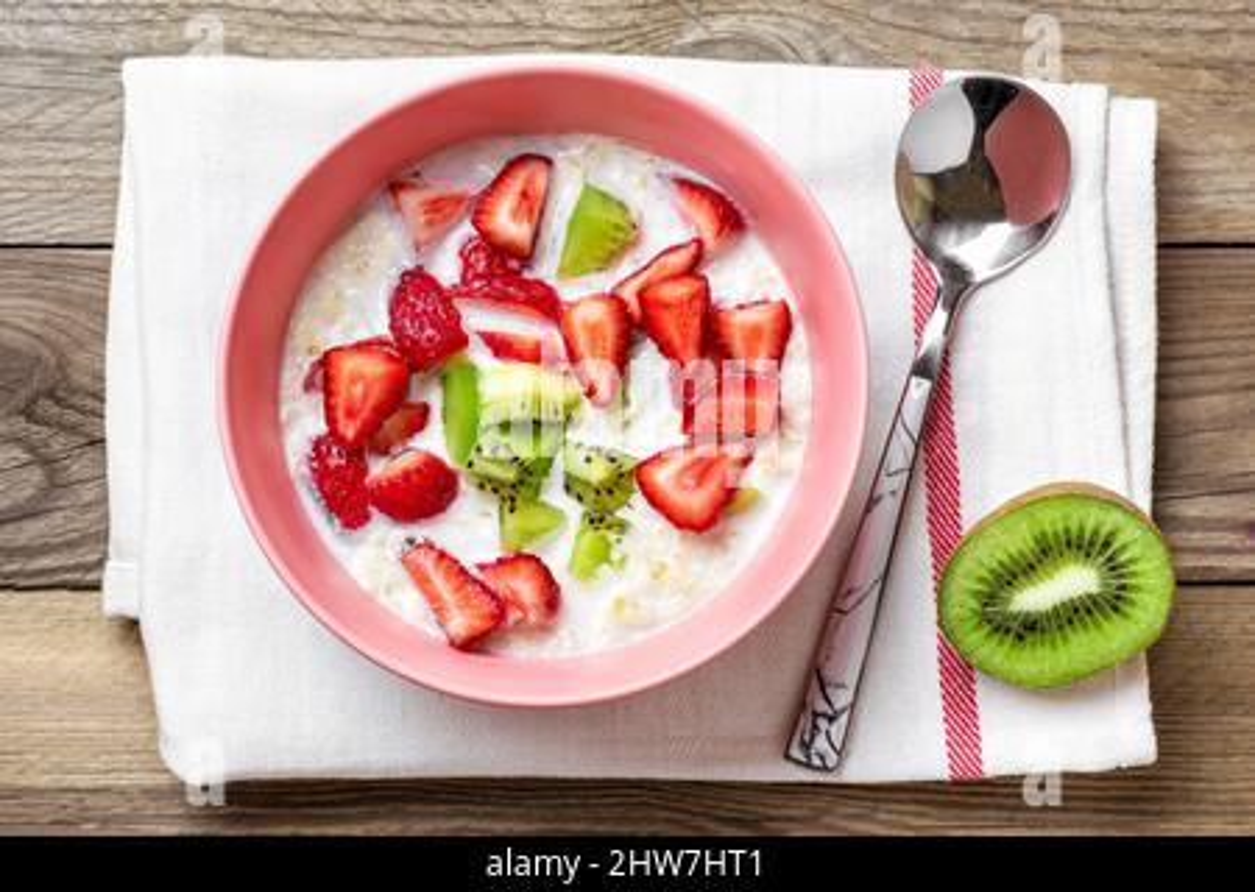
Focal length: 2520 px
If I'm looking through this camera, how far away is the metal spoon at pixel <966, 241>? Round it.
65 cm, roughly.
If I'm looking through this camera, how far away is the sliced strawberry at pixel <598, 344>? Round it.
62 cm, roughly.
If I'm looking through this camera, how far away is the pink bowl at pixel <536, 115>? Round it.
63 cm, roughly.
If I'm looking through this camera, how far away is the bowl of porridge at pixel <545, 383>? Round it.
62 cm, roughly.
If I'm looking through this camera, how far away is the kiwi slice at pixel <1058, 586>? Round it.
64 cm, roughly.
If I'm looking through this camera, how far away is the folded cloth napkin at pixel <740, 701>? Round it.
64 cm, roughly.
